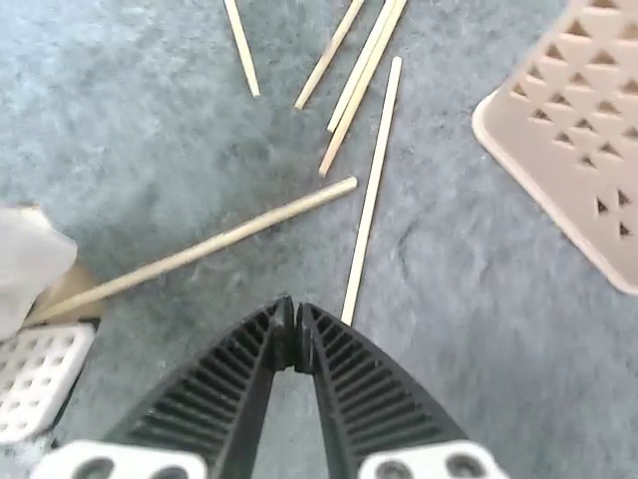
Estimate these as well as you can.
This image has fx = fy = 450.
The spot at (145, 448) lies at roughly 3.1 inches from the camera.
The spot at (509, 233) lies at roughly 10.2 inches from the camera.
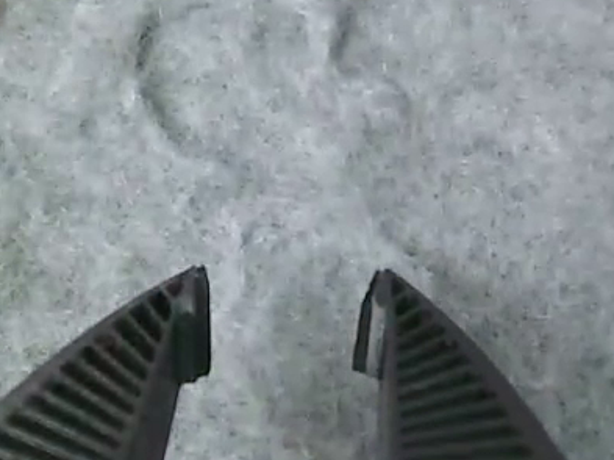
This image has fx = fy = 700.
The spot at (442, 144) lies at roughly 6.2 inches from the camera.
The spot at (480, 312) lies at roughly 5.9 inches from the camera.
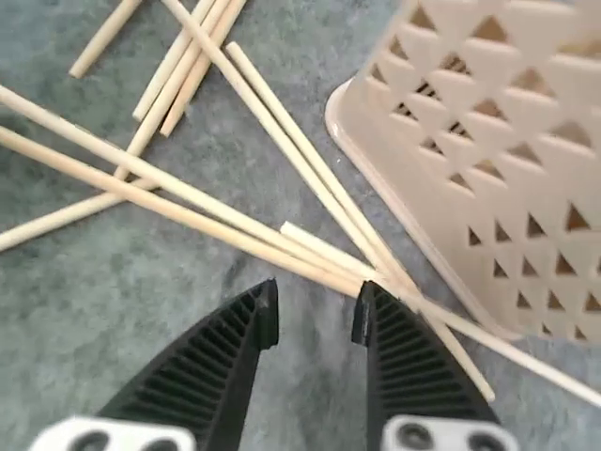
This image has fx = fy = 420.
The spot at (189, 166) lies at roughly 7.0 inches from the camera.
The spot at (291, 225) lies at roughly 7.2 inches from the camera.
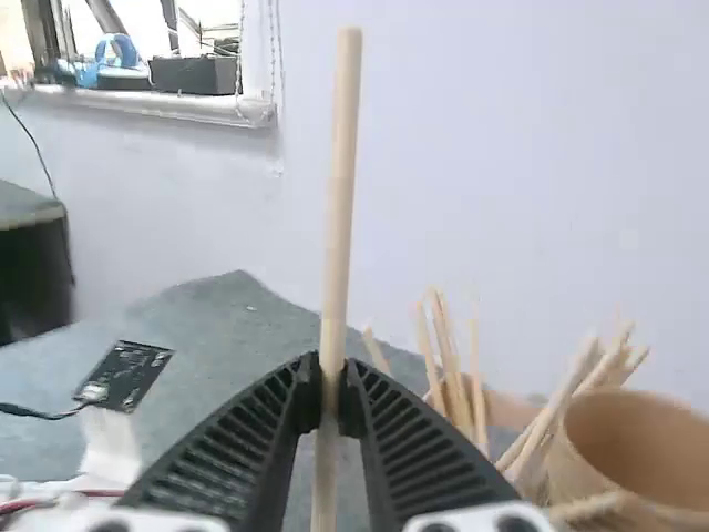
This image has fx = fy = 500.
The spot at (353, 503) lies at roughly 15.5 inches from the camera.
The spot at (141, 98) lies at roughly 32.4 inches from the camera.
